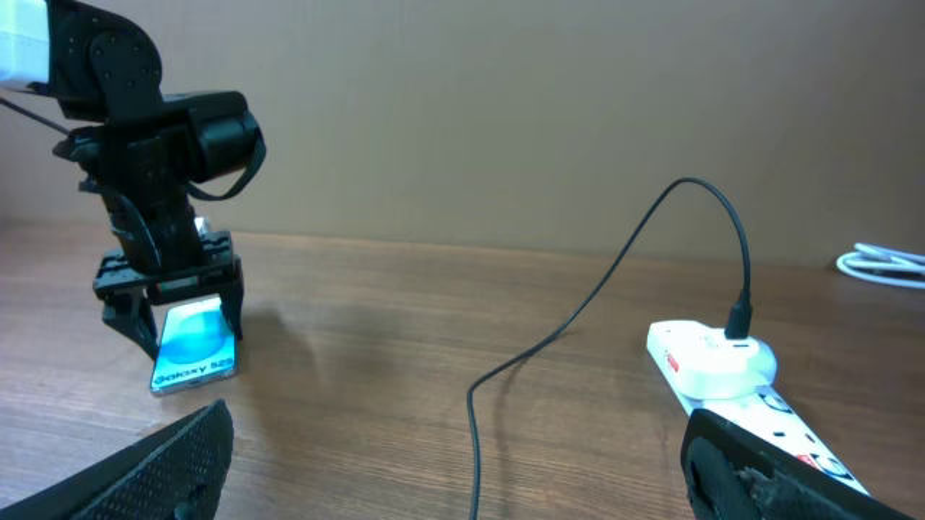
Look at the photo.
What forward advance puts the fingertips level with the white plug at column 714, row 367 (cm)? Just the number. 18.6
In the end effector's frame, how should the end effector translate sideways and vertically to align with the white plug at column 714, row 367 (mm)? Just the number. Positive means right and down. (173, 127)
